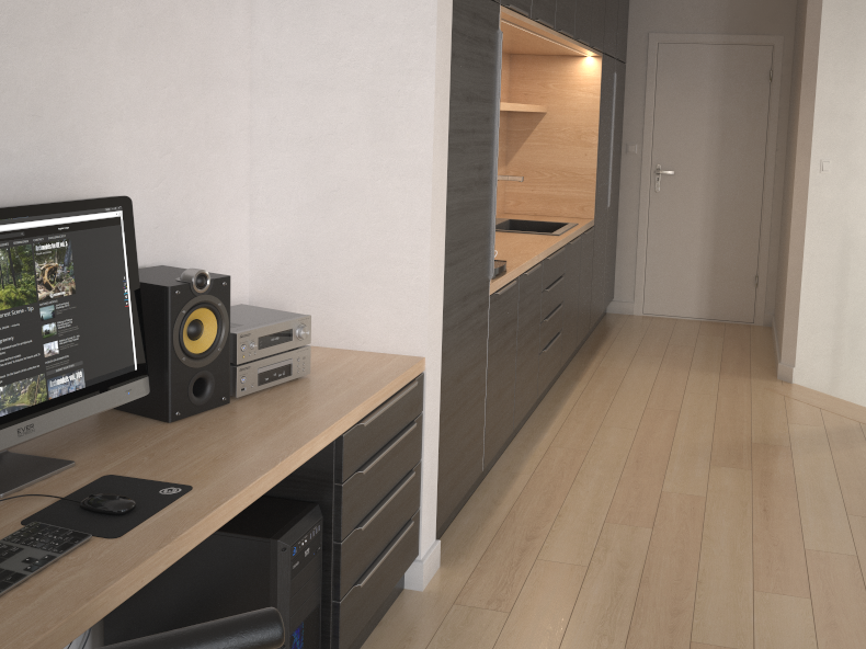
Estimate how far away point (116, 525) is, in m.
1.812
